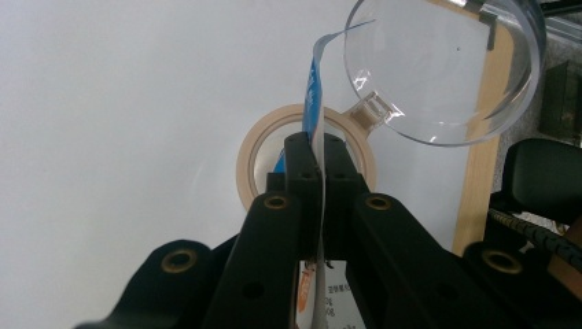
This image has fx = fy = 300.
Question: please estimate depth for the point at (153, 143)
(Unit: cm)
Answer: 24.7 cm.

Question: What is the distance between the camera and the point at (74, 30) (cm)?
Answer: 25.1 cm.

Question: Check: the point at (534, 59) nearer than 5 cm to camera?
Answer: No.

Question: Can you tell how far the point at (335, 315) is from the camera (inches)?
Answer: 9.6 in.

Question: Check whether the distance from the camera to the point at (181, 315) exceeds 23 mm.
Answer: Yes.

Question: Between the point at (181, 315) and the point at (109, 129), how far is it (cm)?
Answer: 24.1 cm.

